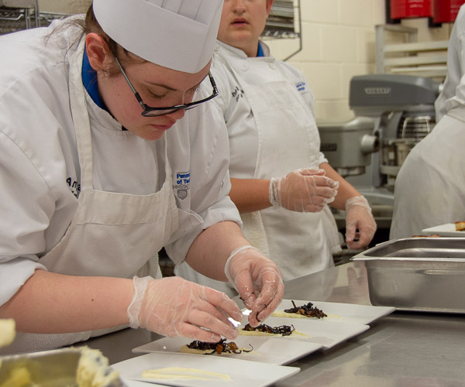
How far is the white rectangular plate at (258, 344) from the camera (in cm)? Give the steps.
Edge pixels: (132, 351), (320, 346)
Physical size ≈ 35.2 cm
Size in the image = √((320 − 132)² + (351 − 346)²) = 188 px
Focal length ≈ 620 px
Distance = focal length × physical size / size in the image = 620 × 35.2 / 188 = 116.1 cm
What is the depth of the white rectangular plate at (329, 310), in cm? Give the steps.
Edge pixels: (278, 306), (386, 315)
Physical size ≈ 24.2 cm
Size in the image = √((386 − 278)² + (315 − 306)²) = 108 px
Distance = focal length × physical size / size in the image = 620 × 24.2 / 108 = 138.9 cm
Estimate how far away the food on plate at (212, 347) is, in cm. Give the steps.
Edge pixels: (180, 348), (252, 347)
Physical size ≈ 13.5 cm
Size in the image = √((252 − 180)² + (348 − 347)²) = 72 px
Distance = focal length × physical size / size in the image = 620 × 13.5 / 72 = 116.2 cm
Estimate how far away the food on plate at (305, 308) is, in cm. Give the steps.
Edge pixels: (286, 309), (326, 316)
Physical size ≈ 9.1 cm
Size in the image = √((326 − 286)² + (316 − 309)²) = 41 px
Distance = focal length × physical size / size in the image = 620 × 9.1 / 41 = 137.6 cm
